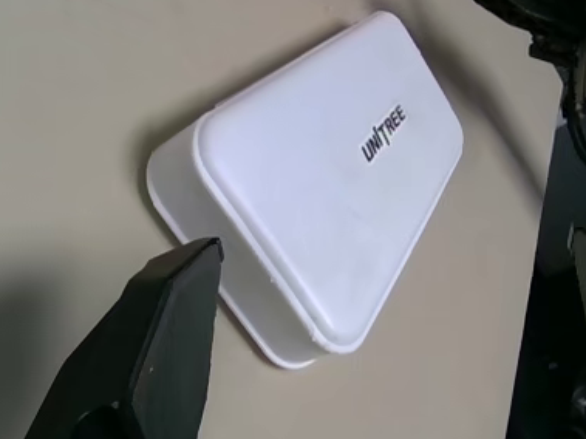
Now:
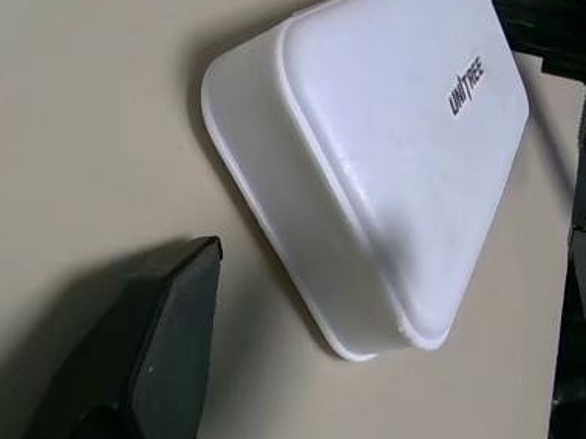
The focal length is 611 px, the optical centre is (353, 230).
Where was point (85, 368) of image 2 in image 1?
on the gripper
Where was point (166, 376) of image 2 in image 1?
on the gripper
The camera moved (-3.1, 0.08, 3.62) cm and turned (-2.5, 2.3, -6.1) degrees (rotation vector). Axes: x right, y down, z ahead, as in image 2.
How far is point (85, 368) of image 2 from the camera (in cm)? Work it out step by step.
Same point in image 1: it moves with the camera, so can't triangulate
Depth by eye ≈ 8.1 cm
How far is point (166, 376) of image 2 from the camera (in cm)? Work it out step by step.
Same point in image 1: it moves with the camera, so can't triangulate
Depth by eye ≈ 9.1 cm
